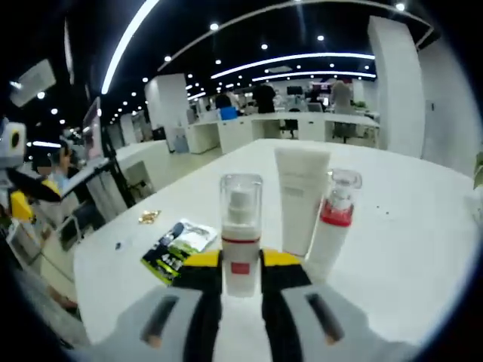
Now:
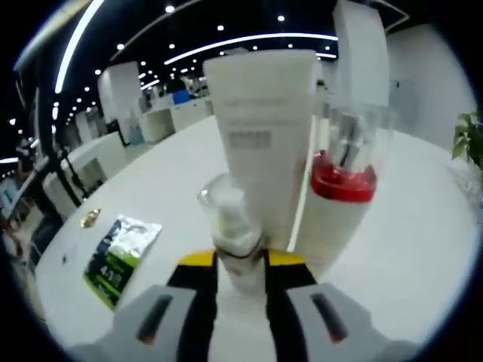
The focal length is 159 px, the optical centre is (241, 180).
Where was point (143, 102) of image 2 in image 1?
[190, 114]
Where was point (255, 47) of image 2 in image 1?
[299, 67]
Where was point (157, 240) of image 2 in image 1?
[215, 240]
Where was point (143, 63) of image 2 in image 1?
[190, 76]
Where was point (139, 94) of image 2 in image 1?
[187, 105]
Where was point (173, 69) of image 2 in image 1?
[220, 83]
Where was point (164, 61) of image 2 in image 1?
[211, 75]
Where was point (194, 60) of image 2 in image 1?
[240, 76]
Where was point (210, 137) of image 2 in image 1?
[259, 162]
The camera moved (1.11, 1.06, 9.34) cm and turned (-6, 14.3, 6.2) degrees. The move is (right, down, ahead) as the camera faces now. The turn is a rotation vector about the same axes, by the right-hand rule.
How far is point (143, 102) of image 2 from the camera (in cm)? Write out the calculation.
Match in image 1: (190, 114)
Lens distortion: too large to triangulate
Depth ≈ 290.0 cm
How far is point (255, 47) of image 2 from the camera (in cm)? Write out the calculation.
Match in image 1: (299, 67)
Lens distortion: too large to triangulate
Depth ≈ 429.5 cm
